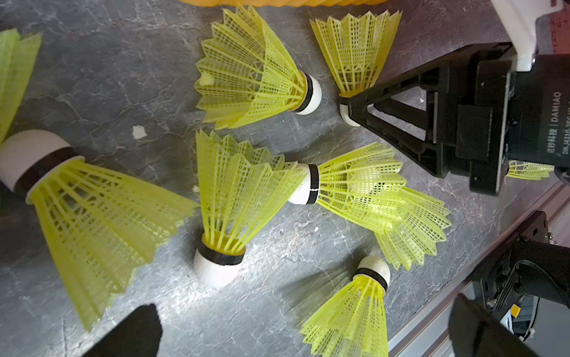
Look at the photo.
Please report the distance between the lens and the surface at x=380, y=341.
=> roughly 0.204 m
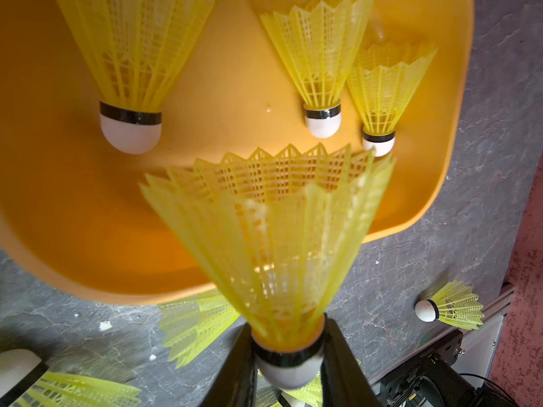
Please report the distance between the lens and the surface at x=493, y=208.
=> roughly 0.346 m
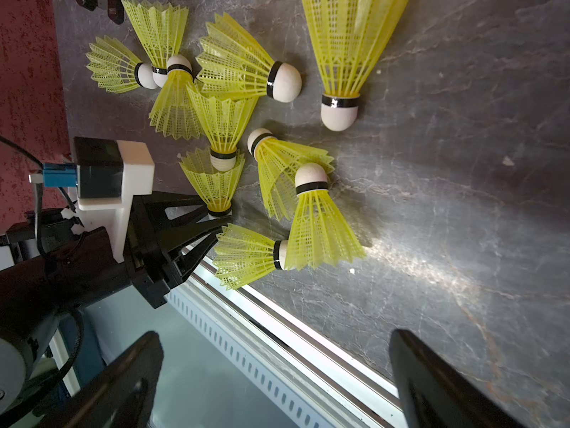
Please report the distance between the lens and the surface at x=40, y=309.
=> roughly 0.159 m
